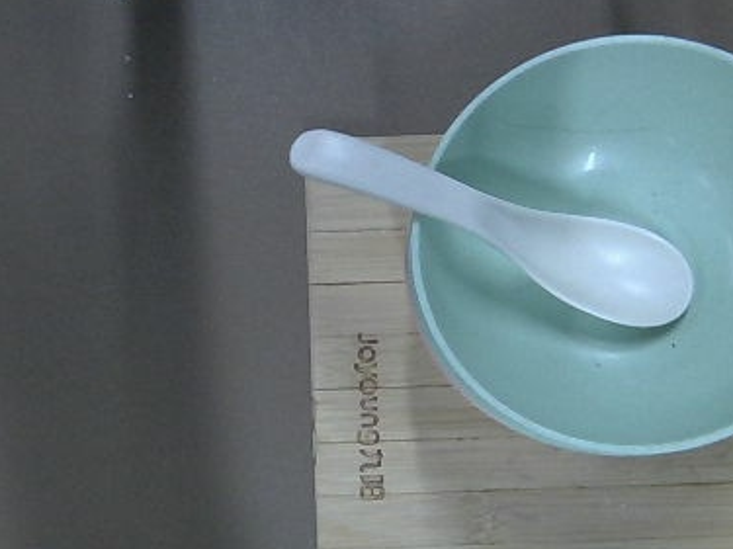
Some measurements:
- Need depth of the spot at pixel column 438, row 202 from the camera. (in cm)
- The spot at pixel column 438, row 202 sits about 29.7 cm away.
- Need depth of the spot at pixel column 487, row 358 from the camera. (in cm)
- The spot at pixel column 487, row 358 sits about 30.9 cm away.
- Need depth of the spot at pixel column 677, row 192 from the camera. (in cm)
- The spot at pixel column 677, row 192 sits about 33.4 cm away.
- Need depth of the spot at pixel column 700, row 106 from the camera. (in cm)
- The spot at pixel column 700, row 106 sits about 31.1 cm away.
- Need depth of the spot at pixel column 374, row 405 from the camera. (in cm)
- The spot at pixel column 374, row 405 sits about 38.4 cm away.
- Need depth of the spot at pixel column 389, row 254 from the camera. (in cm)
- The spot at pixel column 389, row 254 sits about 38.9 cm away.
